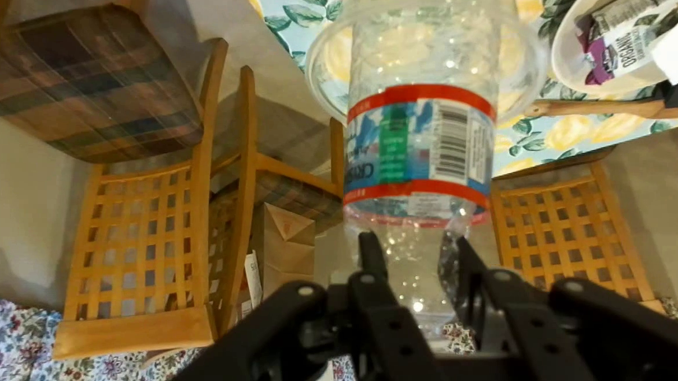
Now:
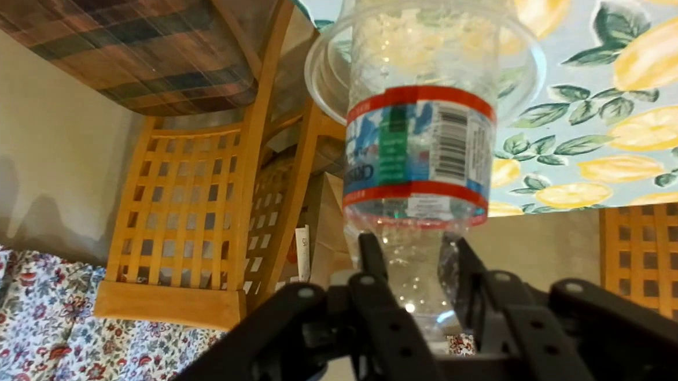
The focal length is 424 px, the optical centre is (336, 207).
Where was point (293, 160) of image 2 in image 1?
[236, 193]
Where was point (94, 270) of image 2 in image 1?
[49, 315]
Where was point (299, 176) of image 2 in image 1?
[244, 205]
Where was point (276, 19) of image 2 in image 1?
[210, 74]
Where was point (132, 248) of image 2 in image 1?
[90, 286]
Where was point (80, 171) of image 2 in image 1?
[27, 221]
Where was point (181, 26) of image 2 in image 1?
[142, 77]
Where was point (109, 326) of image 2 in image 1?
[67, 371]
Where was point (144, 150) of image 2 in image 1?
[94, 195]
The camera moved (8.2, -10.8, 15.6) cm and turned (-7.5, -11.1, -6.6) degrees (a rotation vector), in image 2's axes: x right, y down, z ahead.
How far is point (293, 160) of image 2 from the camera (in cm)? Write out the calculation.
Match in image 1: (236, 193)
Lens distortion: small
Without the rotation = (236, 193) rotated by (7.5, 11.1, 6.6) degrees = (324, 131)
Shift in x = 324 - 293 = 31 px
Pixels from centre = 324 - 336 = -12 px
Depth = (focal length * move right - pixels from centre * move ahead) / shift = (424 * 8.2 - (-12) * 15.6) / 31 = (3476.8 - (-187.2)) / 31 = 3664 / 31 = 118.2 cm
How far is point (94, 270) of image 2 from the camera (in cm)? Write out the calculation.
Match in image 1: (49, 315)
Lens distortion: small
Without the rotation = (49, 315) rotated by (7.5, 11.1, 6.6) degrees = (154, 225)
Shift in x = 154 - 94 = 60 px
Pixels from centre = 154 - 336 = -182 px
Depth = (focal length * move right - pixels from centre * move ahead) / shift = (424 * 8.2 - (-182) * 15.6) / 60 = (3476.8 - (-2839.2)) / 60 = 6316 / 60 = 105.3 cm
